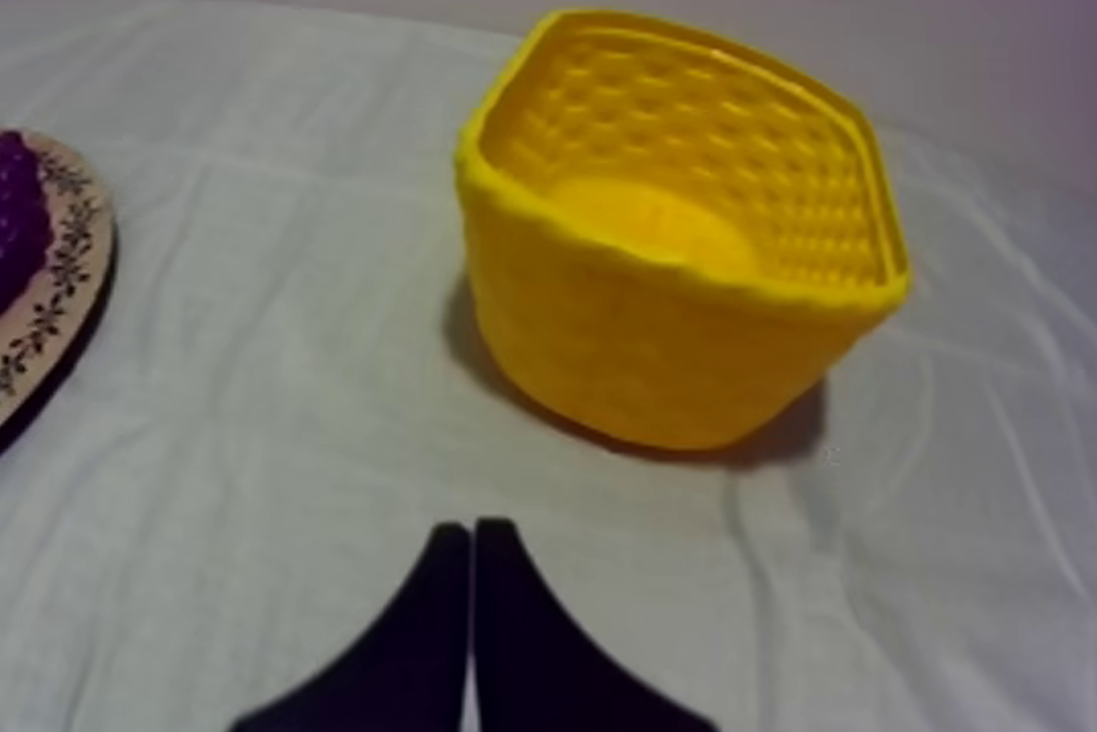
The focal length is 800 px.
Compared to 7 cm, is the basket at 688,266 wider? Return JSON. Answer: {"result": true}
